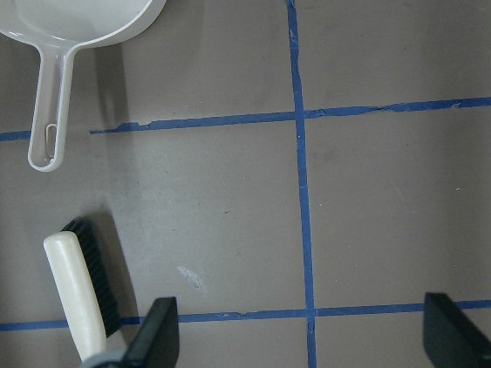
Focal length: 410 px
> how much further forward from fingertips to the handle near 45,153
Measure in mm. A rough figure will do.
253
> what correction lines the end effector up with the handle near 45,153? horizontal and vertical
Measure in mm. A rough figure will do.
left: 236 / up: 35
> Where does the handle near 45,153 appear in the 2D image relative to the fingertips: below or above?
above
